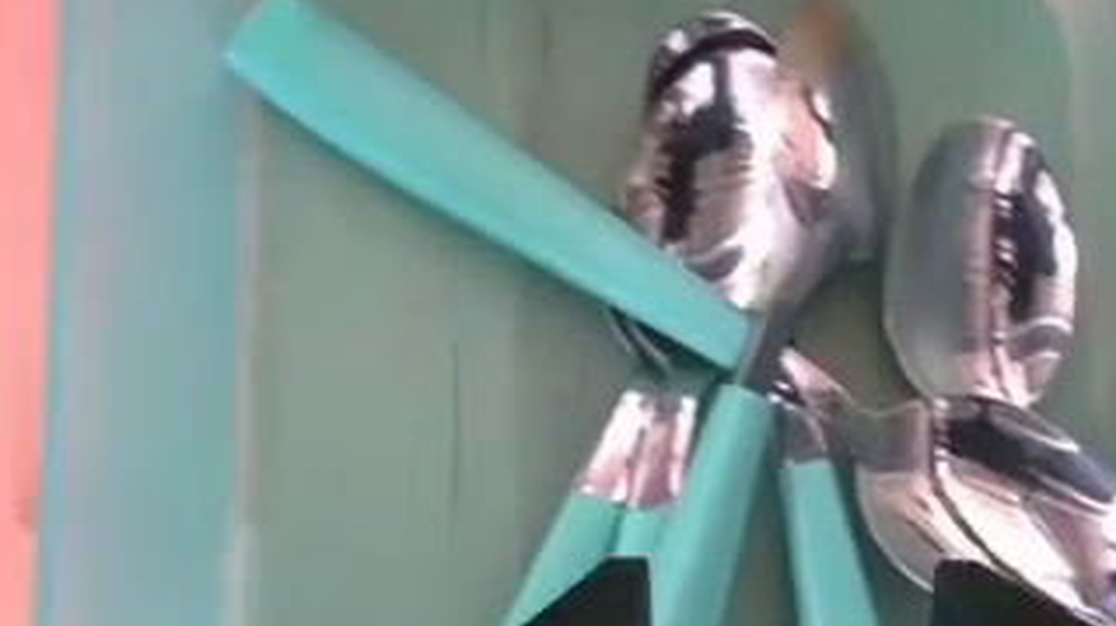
length estimate for the pale blue handle located at 383,117: 10.7cm
breadth of the pale blue handle located at 383,117: 1.6cm
lens-to-pale blue handle located at 383,117 distance: 20.3cm
